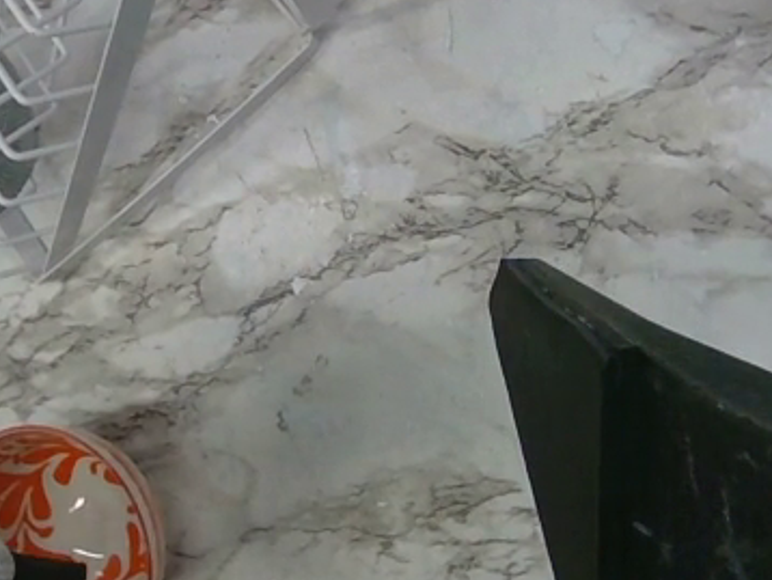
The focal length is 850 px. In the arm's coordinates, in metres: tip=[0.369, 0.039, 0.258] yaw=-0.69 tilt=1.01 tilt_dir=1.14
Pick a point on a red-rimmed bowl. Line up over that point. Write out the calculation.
Red-rimmed bowl: pixel (63, 494)
Spot straight below the gripper: (461, 251)
Error right in the picture ≈ -0.201 m
Error up in the picture ≈ -0.123 m
Picture right, in the arm's axes = (cos(yaw), sin(yaw)) = (cos(-0.69), sin(-0.69)) = (0.771, -0.637)
Picture up, in the arm's axes = (-sin(yaw), cos(yaw)) = (0.637, 0.771)
Move = error right × picture right + error up × picture up = -0.201 × (0.771, -0.637) + (-0.123) × (0.637, 0.771) = (-0.233, 0.033) m
Goal = tip + move = (0.369, 0.039) + (-0.233, 0.033) = (0.136, 0.072) m
Length of the move = √((-0.233)² + 0.033²) = 0.235 m
Lined up to begin with (within 0.02 m)? 0.235 ≥ 0.02, so no
